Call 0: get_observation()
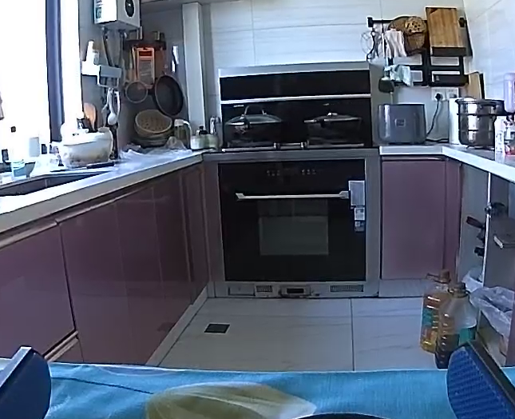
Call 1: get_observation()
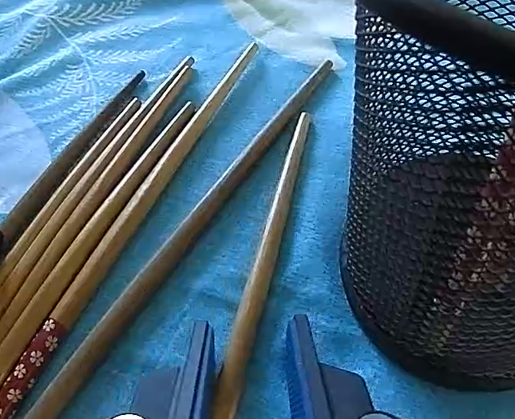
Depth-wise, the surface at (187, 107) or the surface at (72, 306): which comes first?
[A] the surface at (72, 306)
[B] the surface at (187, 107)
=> A
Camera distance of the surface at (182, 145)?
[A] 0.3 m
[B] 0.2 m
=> B
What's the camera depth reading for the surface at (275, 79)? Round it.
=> 0.2 m
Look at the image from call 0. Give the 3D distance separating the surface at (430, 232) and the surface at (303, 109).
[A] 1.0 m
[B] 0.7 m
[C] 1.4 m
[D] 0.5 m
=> A
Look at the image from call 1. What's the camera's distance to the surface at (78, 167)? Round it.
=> 0.2 m
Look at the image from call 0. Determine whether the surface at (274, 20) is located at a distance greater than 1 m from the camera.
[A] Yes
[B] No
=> A
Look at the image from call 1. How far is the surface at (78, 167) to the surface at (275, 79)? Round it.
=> 0.1 m
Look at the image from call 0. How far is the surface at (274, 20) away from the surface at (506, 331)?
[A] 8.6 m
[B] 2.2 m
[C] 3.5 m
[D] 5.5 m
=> B
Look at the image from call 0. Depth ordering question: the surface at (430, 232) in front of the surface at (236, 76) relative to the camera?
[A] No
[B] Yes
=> B
